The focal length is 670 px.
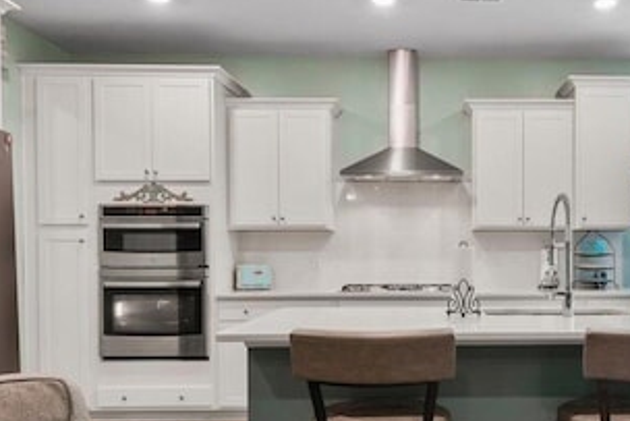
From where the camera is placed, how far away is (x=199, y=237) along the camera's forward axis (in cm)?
495

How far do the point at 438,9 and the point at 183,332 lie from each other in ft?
9.16

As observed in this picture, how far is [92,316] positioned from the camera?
4.98 metres

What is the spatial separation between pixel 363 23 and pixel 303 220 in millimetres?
1512

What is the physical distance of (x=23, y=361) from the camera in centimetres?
507

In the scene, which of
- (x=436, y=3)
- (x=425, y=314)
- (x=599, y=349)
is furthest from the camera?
(x=436, y=3)

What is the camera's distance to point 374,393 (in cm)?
266

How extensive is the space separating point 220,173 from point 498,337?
3.10 metres

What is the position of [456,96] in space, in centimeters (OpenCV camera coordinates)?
(116, -92, 537)

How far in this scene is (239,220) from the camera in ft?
17.1

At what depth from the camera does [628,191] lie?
15.5 ft

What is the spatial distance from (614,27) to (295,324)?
10.5 ft

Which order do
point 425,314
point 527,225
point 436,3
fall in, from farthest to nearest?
point 527,225 > point 436,3 > point 425,314

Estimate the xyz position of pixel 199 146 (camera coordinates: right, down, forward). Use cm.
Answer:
(-77, -45, 498)

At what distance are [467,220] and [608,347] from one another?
3.28 meters

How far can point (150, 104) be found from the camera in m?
5.02

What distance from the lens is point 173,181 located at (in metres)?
4.99

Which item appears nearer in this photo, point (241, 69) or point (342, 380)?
point (342, 380)

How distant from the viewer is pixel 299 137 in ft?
17.0

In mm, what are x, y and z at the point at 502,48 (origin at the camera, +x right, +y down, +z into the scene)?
(1441, -1241, 5026)

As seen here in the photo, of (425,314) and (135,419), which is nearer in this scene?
(425,314)

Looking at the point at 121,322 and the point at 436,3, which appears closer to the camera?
the point at 436,3

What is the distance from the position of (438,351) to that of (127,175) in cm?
337
